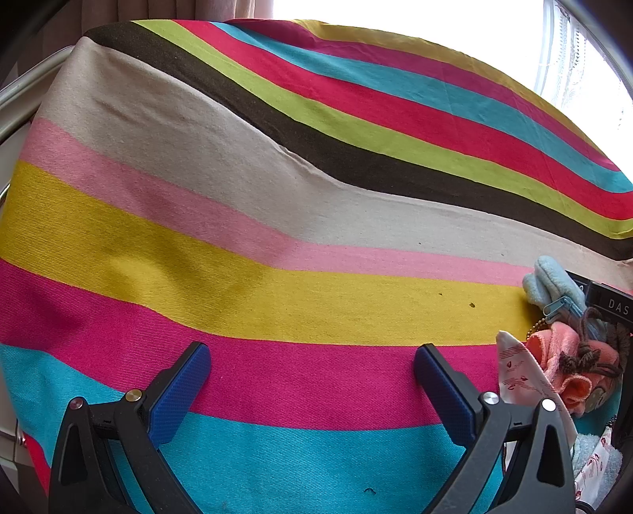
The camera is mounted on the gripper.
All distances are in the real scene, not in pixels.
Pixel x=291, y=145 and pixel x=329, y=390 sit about sixteen centimetres from each other.
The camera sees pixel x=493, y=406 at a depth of five centimetres.
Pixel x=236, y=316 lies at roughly twelve centimetres from the camera.
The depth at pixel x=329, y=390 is ten centimetres.
